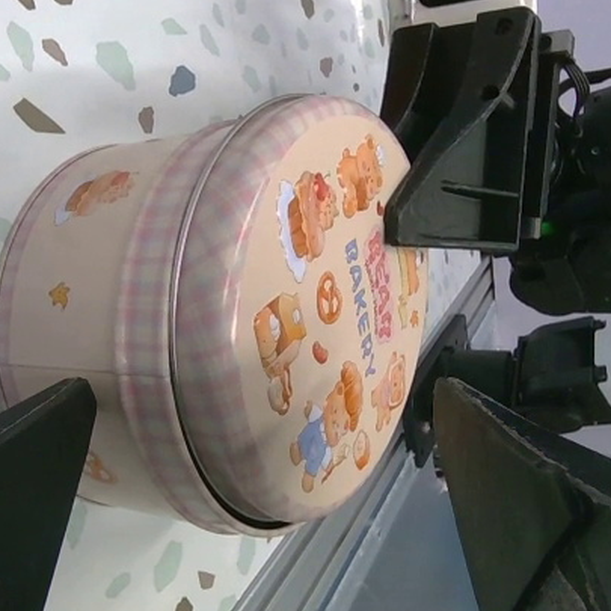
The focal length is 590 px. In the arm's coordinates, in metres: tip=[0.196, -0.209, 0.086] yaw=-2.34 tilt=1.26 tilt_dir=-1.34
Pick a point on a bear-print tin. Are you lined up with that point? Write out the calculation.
Bear-print tin: pixel (148, 302)
Where the gripper would land if lowered straight down: (260, 390)
Error right in the image ≈ -0.019 m
Error up in the image ≈ 0.022 m
Image right, in the arm's axes = (cos(yaw), sin(yaw)) = (cos(-2.34), sin(-2.34)) = (-0.696, -0.718)
Image up, in the arm's axes = (-sin(yaw), cos(yaw)) = (0.718, -0.696)
Move = error right * image right + error up * image up = -0.019 * (-0.696, -0.718) + 0.022 * (0.718, -0.696) = (0.029, -0.002) m
Goal = tip + move = (0.196, -0.209) + (0.029, -0.002) = (0.225, -0.211) m
Length of the move = sqrt(0.029^2 + (-0.002)^2) = 0.029 m
Lined up (within 0.02 m)? 0.029 >= 0.02, so no
